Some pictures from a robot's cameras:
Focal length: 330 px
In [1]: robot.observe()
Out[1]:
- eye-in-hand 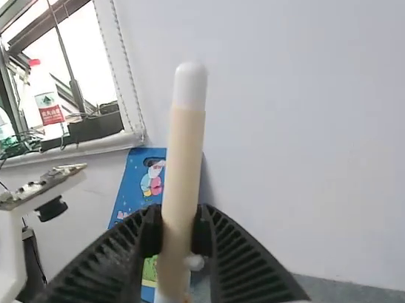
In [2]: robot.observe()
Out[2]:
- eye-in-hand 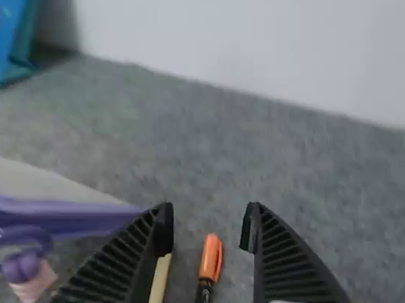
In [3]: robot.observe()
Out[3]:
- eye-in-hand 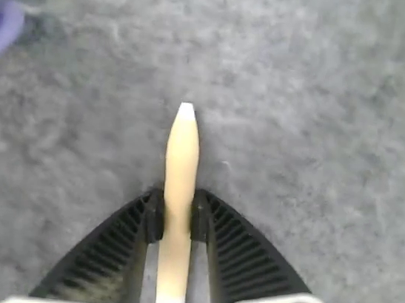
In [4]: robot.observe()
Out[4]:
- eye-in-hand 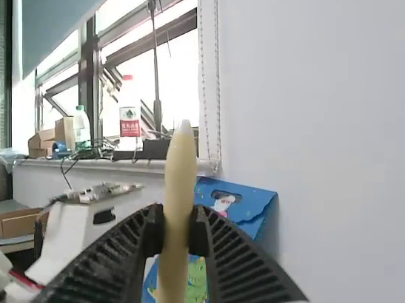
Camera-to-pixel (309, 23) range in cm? 51.2
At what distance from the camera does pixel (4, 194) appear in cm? 209.7
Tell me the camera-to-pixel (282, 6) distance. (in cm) 55.1
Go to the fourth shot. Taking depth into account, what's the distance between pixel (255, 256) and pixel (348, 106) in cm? 42.0
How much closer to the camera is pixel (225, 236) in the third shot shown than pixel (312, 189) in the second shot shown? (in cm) 24.6
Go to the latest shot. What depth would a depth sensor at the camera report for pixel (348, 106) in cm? 46.3
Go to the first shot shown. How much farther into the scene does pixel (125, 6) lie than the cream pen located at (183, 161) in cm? 50.4
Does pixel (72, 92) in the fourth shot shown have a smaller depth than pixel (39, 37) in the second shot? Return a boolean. false
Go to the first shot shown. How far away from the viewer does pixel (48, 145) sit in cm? 96.5
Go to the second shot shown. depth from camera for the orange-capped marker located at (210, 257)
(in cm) 27.9
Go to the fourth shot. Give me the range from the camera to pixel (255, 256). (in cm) 9.8
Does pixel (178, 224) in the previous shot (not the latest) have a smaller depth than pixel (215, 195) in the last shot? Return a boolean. true
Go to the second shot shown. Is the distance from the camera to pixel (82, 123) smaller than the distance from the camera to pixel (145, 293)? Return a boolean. false
